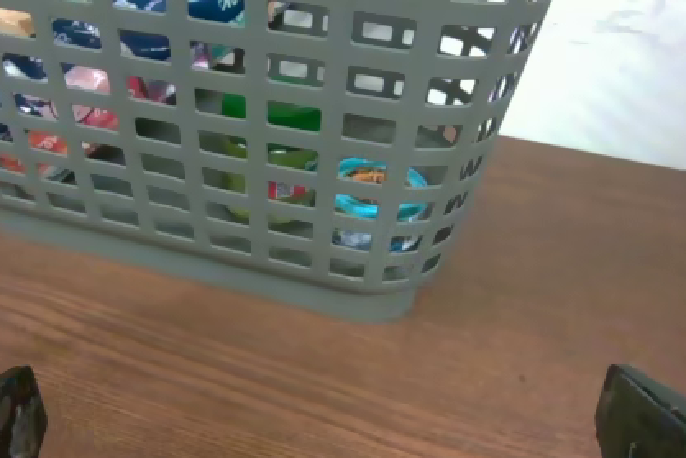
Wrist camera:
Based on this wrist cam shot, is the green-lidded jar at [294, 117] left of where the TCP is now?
Yes
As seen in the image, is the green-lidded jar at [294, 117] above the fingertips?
Yes
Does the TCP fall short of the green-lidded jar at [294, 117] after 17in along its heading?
No
